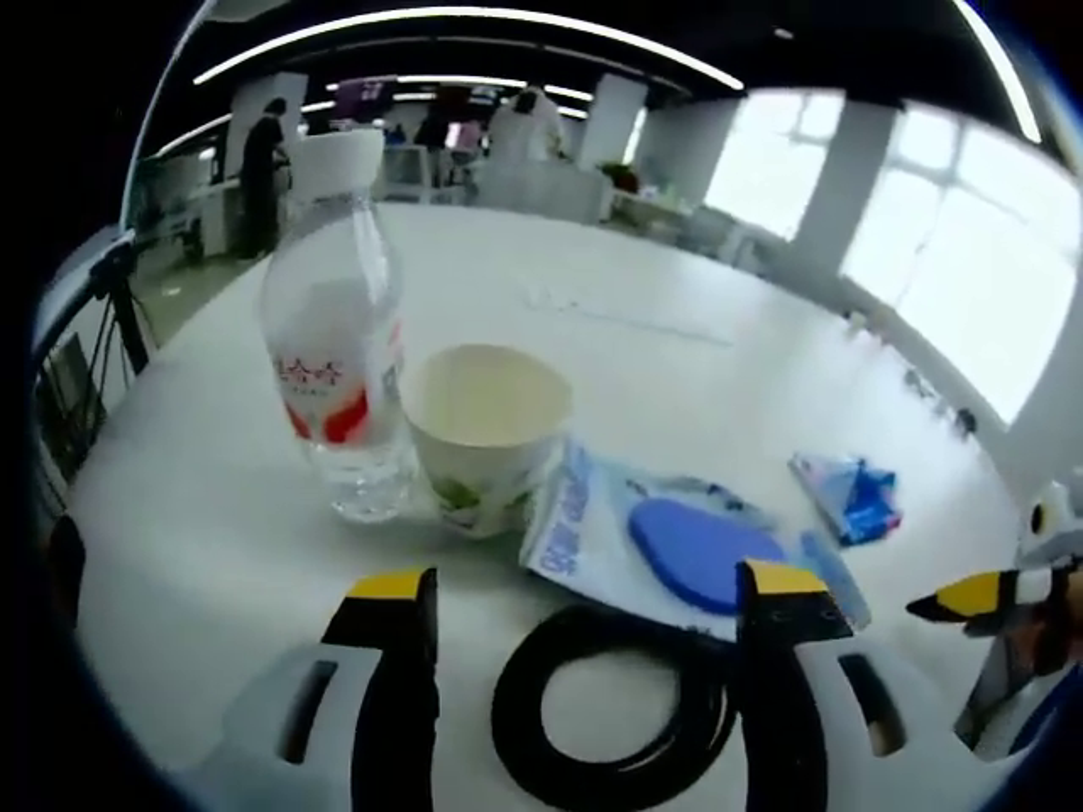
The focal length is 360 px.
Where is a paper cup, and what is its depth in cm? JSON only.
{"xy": [486, 406], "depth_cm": 16.7}
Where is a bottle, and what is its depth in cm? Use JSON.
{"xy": [332, 286], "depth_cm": 8.9}
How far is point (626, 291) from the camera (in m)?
0.524
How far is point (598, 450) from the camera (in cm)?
25.1
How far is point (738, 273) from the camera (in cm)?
99.3
